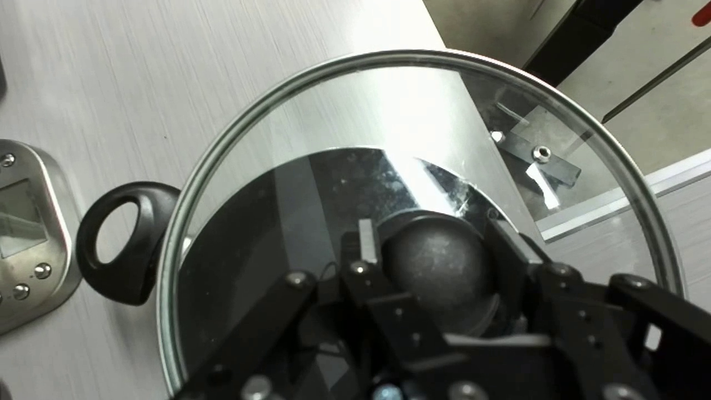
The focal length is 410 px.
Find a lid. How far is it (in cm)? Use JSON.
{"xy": [401, 132], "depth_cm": 23.0}
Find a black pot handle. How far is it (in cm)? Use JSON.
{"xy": [122, 278], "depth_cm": 26.9}
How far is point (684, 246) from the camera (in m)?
0.366
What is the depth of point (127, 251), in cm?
27.1
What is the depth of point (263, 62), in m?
0.410
